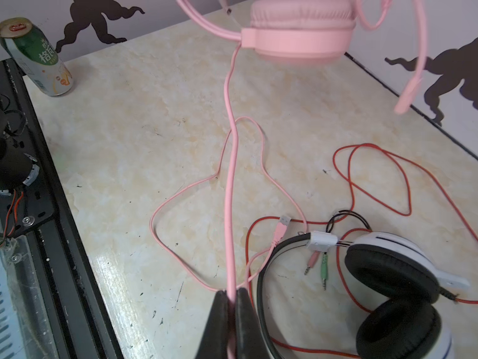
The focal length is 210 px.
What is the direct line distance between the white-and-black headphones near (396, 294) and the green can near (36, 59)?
Roughly 0.67 meters
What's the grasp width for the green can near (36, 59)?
Roughly 0.07 meters
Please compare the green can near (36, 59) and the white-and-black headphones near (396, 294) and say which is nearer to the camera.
The white-and-black headphones
